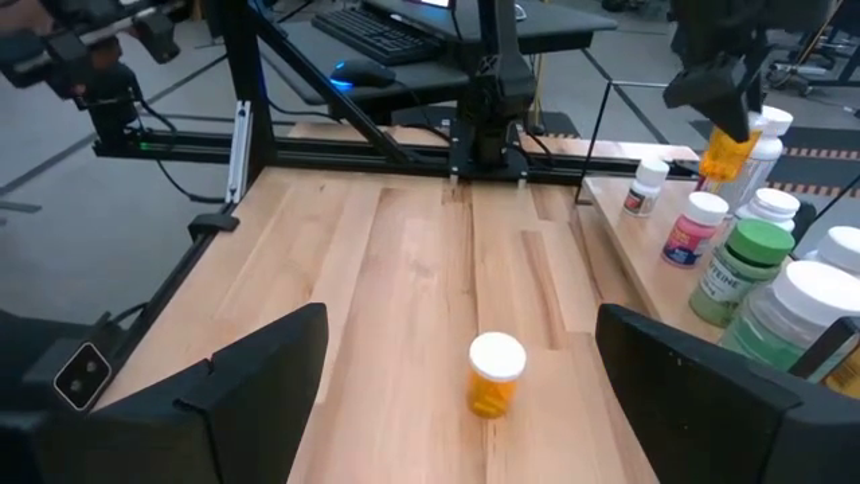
Would you say the green bottle seen at column 747, row 260 is left or right of the gripper? right
relative position of the white-capped orange medicine bottle seen at column 497, row 351 wrt fingertips in gripper coords
Measure in cm. Just the number. Use signs: + is right and down and forward. [4.6, 14.9, 20.5]
How far forward must the end effector still travel before its fingertips come level with the green bottle seen at column 747, row 260? Measure in cm. Just the number. 24.9
